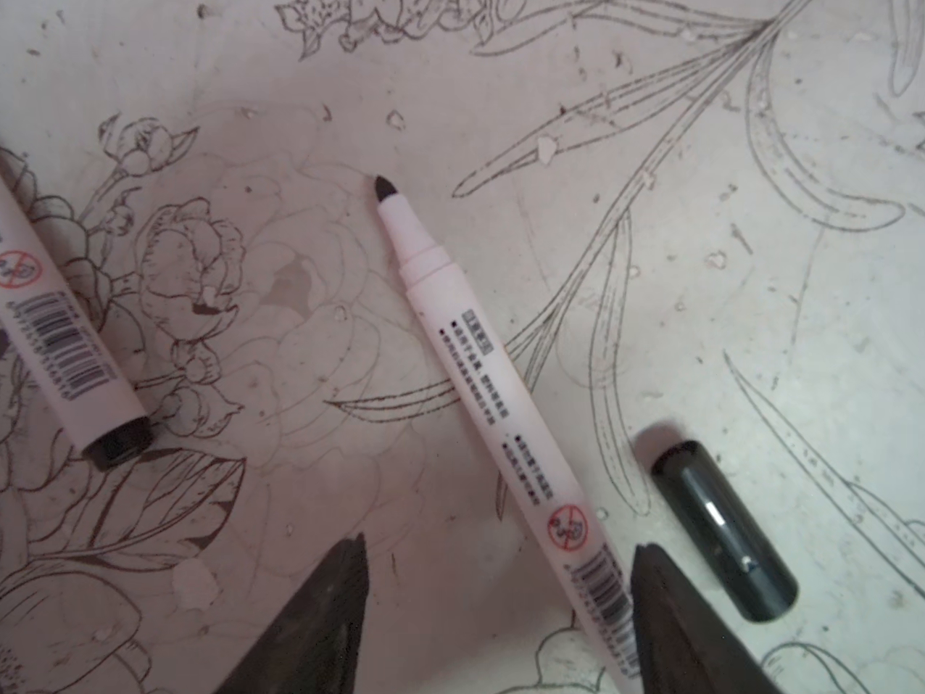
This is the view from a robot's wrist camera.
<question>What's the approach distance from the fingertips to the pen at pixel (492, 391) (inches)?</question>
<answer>1.2 in.</answer>
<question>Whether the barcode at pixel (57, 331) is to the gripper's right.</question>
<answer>no</answer>
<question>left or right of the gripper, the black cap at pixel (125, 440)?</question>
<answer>For the black cap at pixel (125, 440), it's left.</answer>
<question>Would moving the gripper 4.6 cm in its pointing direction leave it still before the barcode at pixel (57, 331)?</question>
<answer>no</answer>
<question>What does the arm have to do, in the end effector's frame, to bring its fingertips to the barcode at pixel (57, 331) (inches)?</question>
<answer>The gripper should go 3.8 in to the left, 1.2 in up and 1.3 in forward.</answer>
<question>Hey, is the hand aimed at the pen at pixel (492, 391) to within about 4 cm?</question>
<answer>yes</answer>
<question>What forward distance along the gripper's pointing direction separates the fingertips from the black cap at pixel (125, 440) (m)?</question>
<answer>About 0.025 m.</answer>
